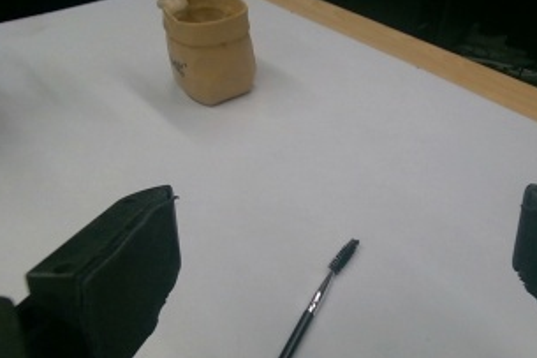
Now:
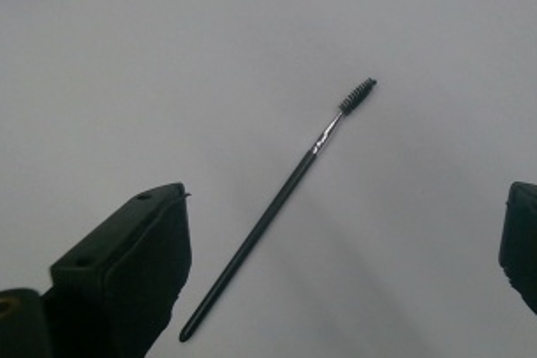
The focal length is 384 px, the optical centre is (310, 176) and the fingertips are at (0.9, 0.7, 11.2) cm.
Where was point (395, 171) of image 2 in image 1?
[395, 323]
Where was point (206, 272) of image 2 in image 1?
out of view
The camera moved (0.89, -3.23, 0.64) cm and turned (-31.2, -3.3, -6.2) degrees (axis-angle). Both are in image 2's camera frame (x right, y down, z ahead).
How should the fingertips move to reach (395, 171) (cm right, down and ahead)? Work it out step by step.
Match in image 1: (395, 323)
Lens distortion: small
Without the rotation = (395, 323) rotated by (31.2, 3.3, 6.2) degrees = (409, 117)
Parallax in y = 117 - 171 = -54 px
Pixels from centre = 117 - 176 = -59 px
Depth = (focal length · move down - pixels from centre · move ahead) / parallax = (384 · (-3.23) - (-59) · 0.64) / (-54) = (-1240.32 - (-37.76)) / (-54) = -1202.56 / (-54) = 22.3 cm
Right of the camera = (x - centre x) · depth / focal length = (395 - 310) · 22.3 / 384 = 4.9 cm
Down from the camera = (y - centre y) · depth / focal length = (171 - 176) · 22.3 / 384 = -0.3 cm
Offset = (right, down, depth) - fingertips = (4.9, -0.3, 22.3) - (0.9, 0.7, 11.2) = (4.0, -1.0, 11.1) cm
Between the fingers? no
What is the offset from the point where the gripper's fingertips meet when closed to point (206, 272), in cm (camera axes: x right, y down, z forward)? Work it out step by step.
Match in image 1: out of view, so can't triangulate
Depth ≈ 19.7 cm
Right of the camera = (x - centre x) · depth / focal length = (206 - 310) · 19.7 / 384 = -5.3 cm
Down from the camera = (y - centre y) · depth / focal length = (272 - 176) · 19.7 / 384 = 4.9 cm
Offset = (right, down, depth) - fingertips = (-5.3, 4.9, 19.7) - (0.9, 0.7, 11.2) = (-6.2, 4.2, 8.5) cm
Between the fingers? no
